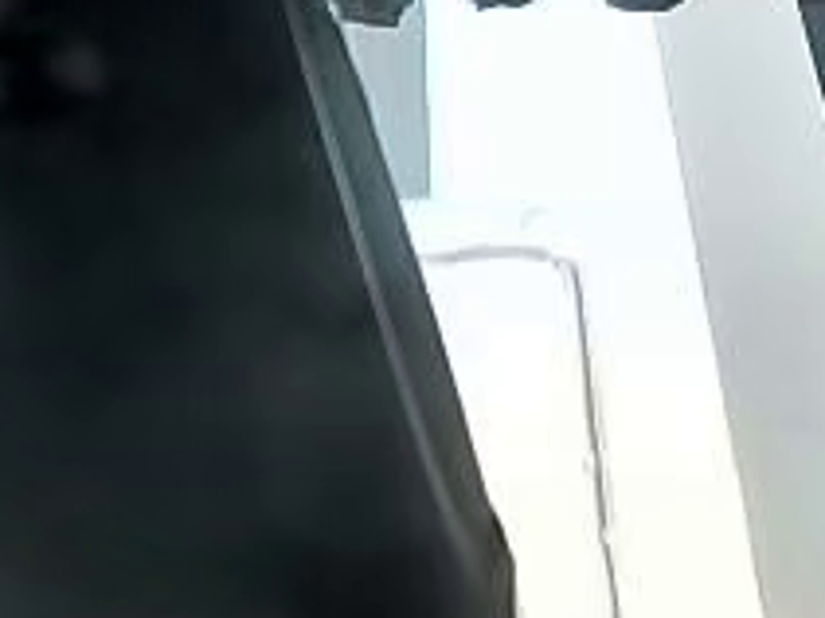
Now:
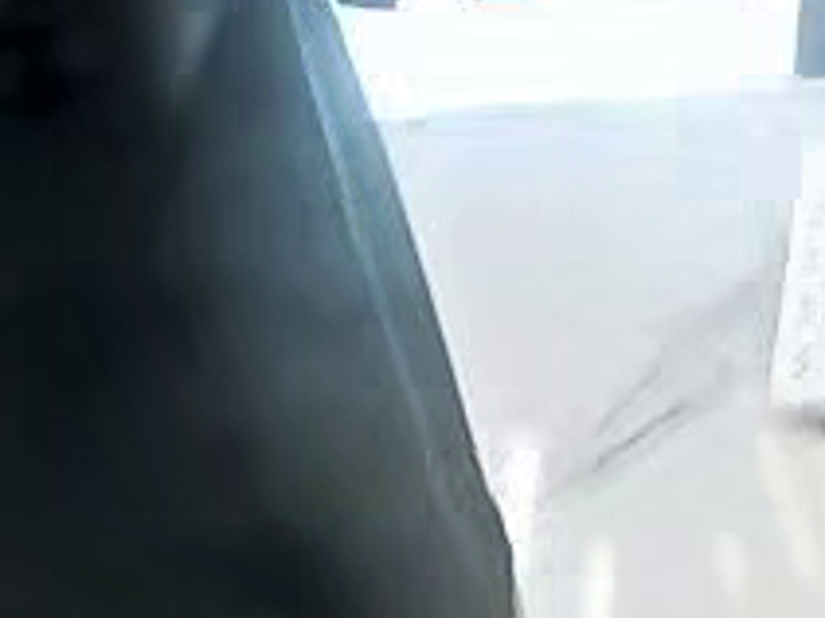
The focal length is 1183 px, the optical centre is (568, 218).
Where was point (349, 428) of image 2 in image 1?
on the gripper
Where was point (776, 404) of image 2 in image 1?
hidden
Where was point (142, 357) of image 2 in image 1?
on the gripper
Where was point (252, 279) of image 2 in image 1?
on the gripper
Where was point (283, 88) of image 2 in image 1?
on the gripper
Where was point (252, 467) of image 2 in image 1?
on the gripper
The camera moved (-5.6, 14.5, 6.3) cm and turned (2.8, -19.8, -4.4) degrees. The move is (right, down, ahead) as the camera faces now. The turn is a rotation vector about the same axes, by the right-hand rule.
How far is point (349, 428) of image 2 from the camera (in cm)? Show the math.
In image 1: it moves with the camera, so can't triangulate
Depth by eye ≈ 6.3 cm
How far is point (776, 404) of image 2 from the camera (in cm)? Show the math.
In image 1: hidden, so can't triangulate
Depth by eye ≈ 72.7 cm
